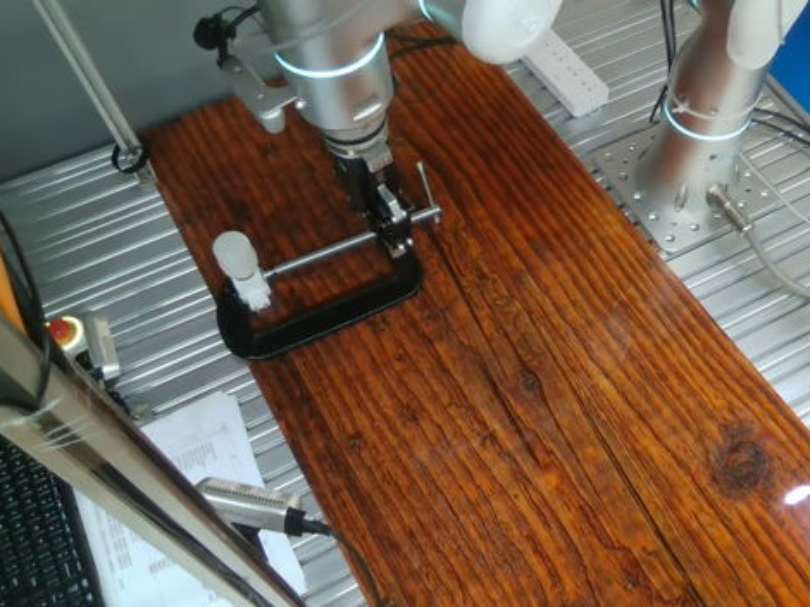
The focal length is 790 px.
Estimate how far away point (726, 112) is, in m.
1.063
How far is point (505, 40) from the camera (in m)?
0.652
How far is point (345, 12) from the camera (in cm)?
65.9
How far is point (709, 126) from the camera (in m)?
1.087
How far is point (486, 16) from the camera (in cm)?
62.8
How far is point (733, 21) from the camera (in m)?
0.923
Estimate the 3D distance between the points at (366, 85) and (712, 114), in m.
0.524
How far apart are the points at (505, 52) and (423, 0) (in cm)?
8.4
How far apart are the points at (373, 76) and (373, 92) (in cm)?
1.7
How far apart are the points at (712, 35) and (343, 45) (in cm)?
49.6
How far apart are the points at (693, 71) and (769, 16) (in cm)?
13.3
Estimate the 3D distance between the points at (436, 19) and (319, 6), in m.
0.097
